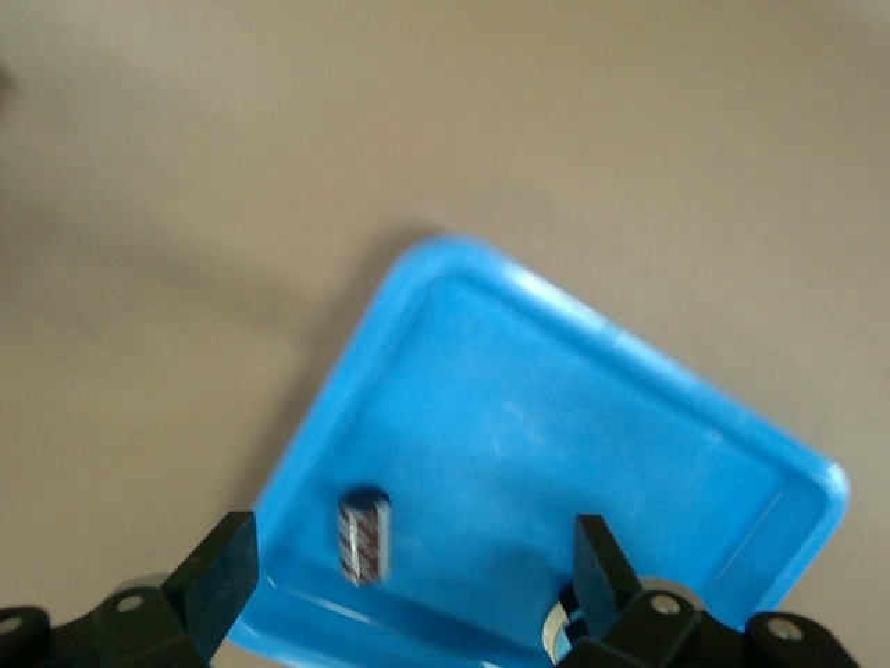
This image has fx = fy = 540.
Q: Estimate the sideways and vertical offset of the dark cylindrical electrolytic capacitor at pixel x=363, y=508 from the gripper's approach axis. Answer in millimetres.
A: left 37 mm / down 42 mm
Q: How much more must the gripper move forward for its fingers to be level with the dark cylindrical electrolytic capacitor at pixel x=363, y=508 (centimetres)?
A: ~12.9 cm
